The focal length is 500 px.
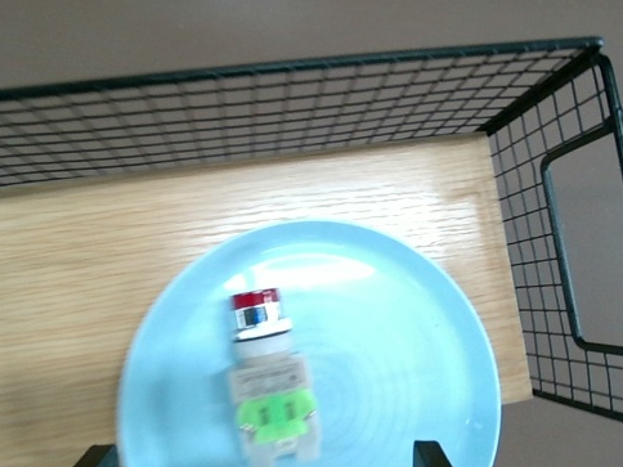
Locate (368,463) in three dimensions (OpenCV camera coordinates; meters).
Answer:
(0.030, 0.122, 0.256)

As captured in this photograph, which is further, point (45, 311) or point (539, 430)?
point (539, 430)

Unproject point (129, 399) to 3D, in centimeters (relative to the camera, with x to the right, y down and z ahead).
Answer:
(-8.4, 7.7, 22.4)

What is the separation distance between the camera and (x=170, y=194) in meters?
0.263

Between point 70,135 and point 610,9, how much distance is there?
20.02 inches

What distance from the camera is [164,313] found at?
9.19 inches

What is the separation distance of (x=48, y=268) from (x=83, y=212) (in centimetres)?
3.3

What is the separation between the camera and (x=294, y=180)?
27.5 centimetres

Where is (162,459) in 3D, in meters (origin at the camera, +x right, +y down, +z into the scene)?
(-0.073, 0.111, 0.235)

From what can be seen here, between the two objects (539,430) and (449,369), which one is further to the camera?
(539,430)

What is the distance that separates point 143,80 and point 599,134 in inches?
7.20

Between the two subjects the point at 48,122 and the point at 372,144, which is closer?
the point at 48,122

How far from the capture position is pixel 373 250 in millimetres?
263

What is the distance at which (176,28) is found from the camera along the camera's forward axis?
1.423ft

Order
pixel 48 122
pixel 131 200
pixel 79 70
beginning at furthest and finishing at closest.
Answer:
pixel 79 70 > pixel 131 200 > pixel 48 122

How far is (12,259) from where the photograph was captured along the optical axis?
245mm

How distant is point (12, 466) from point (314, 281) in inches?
6.90

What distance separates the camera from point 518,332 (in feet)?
0.933

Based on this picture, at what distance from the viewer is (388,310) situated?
26.8cm

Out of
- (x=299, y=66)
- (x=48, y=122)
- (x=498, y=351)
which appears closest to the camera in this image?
(x=299, y=66)

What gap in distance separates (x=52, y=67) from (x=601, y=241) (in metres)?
0.515

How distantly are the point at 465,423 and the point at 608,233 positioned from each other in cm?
30.9

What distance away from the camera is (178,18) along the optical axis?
1.426 feet
